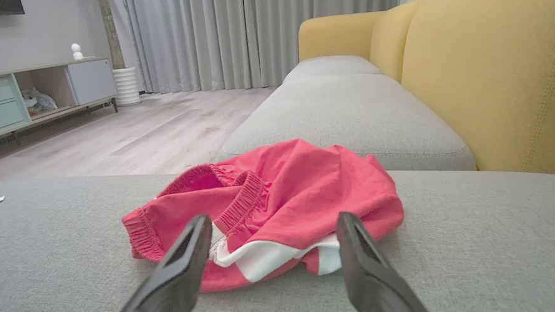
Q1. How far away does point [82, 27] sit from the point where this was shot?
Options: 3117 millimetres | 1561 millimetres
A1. 3117 millimetres

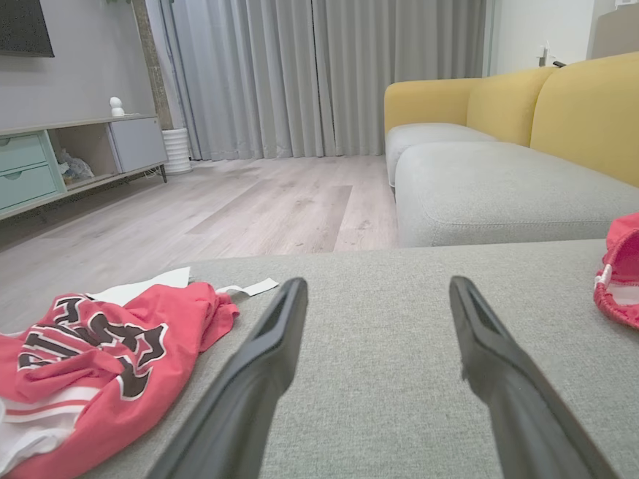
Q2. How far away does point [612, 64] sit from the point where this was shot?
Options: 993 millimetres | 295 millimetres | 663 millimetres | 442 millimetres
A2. 993 millimetres

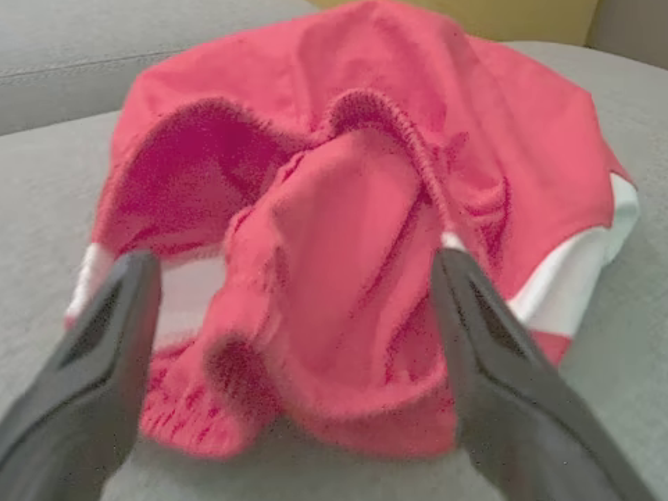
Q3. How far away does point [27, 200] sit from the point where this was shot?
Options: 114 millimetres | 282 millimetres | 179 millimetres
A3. 282 millimetres

